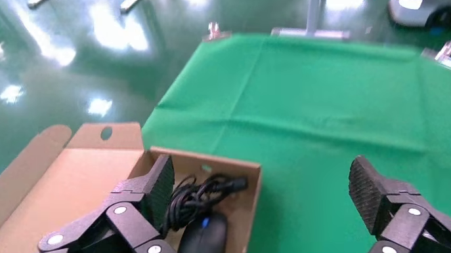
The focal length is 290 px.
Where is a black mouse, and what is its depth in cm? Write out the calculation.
Location: (204, 236)
Edges: (179, 244), (225, 250)
Span in the image = √((225 − 179)² + (250 − 244)²) = 46 px
Actual span ≈ 5.8 cm
Distance = focal length × actual span ÷ span in the image = 290 × 5.8 ÷ 46 = 36.6 cm
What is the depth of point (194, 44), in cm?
210.0
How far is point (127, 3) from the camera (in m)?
2.542
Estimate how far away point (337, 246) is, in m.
0.374
